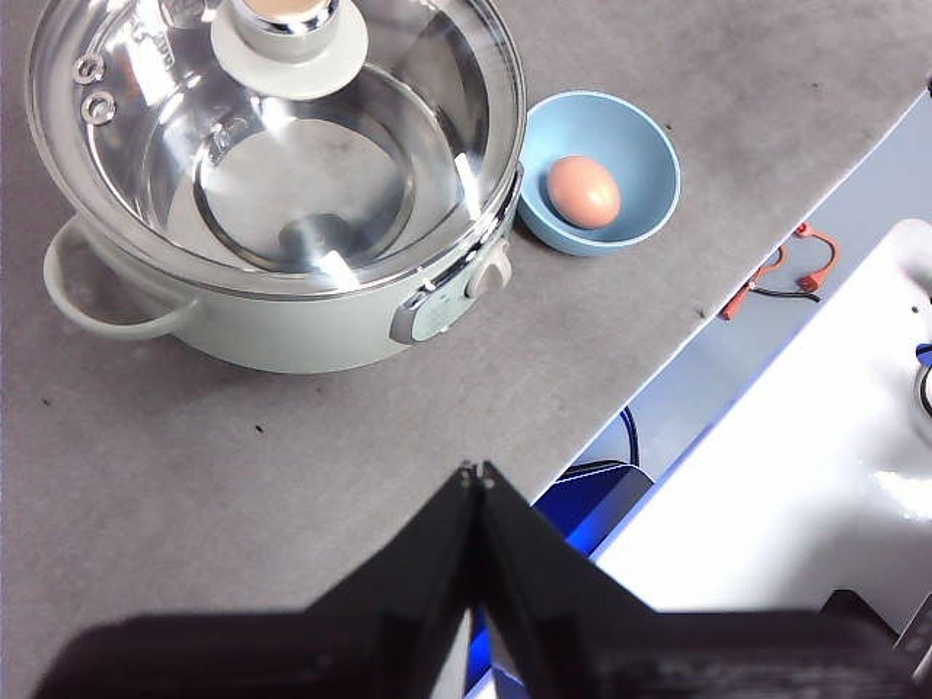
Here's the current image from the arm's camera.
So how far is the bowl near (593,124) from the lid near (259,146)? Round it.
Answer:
The distance is about 9 inches.
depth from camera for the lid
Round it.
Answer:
Approximately 17 inches.
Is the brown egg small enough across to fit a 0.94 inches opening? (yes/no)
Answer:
no
